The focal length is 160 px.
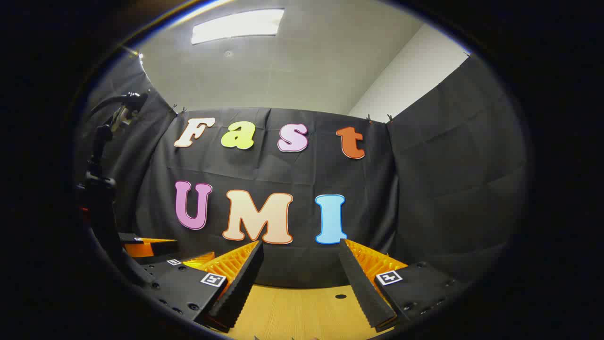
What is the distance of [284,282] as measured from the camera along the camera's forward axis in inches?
23.34

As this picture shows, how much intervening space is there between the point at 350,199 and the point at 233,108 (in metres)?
1.15

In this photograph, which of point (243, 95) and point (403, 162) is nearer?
point (403, 162)

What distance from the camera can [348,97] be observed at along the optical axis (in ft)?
7.10

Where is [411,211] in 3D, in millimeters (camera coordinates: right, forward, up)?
(675, 729, -262)

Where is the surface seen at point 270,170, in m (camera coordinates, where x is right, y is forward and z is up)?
(-0.179, 0.841, 0.024)

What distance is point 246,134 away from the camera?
36.42 inches

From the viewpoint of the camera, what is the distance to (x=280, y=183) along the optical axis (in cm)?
81.5

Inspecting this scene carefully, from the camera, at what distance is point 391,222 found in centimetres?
79.6

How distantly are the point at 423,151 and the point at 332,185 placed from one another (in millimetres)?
642

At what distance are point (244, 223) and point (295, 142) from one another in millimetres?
618

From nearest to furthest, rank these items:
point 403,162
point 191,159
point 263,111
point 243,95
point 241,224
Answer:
point 241,224 < point 191,159 < point 403,162 < point 263,111 < point 243,95

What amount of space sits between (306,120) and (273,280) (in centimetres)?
116.7

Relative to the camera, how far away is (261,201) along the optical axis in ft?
2.48

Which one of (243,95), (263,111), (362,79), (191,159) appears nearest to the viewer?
(191,159)

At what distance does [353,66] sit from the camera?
4.892ft

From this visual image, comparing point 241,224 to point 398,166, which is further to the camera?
point 398,166

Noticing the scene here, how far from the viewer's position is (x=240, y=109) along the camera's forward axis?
1.03m

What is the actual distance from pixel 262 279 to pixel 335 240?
46.4 cm

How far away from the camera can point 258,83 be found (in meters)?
1.91

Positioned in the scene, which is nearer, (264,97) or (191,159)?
(191,159)

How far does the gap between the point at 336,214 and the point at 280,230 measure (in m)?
0.31

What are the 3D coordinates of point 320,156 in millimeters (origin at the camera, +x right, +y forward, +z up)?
(115, 914, 120)
